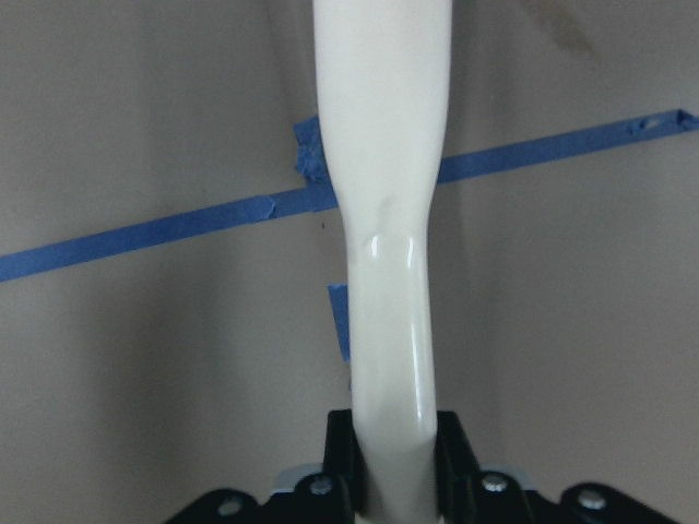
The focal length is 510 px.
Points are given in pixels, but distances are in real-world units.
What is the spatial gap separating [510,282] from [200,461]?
0.500ft

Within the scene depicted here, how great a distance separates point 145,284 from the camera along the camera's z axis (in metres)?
0.21

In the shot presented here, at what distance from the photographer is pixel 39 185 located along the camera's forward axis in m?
0.20

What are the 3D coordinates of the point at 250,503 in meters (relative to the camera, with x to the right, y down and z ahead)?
(-0.022, 0.049, 0.104)

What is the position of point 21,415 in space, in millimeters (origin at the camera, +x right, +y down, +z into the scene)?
(-142, 65, 214)

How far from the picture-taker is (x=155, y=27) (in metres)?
0.19

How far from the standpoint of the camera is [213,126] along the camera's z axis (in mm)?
197

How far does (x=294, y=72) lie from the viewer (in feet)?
0.64

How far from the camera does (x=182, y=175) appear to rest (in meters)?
0.20

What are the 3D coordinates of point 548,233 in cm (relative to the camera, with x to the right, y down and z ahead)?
(7.7, -1.1, 20.5)

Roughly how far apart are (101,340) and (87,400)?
2.8 cm

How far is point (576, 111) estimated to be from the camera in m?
0.20

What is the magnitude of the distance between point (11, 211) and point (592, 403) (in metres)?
0.25

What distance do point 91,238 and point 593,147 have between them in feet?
0.66

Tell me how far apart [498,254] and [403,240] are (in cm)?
7.8

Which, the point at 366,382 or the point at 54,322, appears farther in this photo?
the point at 54,322

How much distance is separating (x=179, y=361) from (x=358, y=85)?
0.14 m

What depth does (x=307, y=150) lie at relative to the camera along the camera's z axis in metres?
0.20

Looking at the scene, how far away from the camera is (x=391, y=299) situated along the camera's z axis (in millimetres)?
138

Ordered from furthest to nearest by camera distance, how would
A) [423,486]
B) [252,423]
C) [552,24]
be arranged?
[252,423]
[552,24]
[423,486]

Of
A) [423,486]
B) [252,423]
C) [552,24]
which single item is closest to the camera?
[423,486]

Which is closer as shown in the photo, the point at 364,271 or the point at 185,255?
the point at 364,271
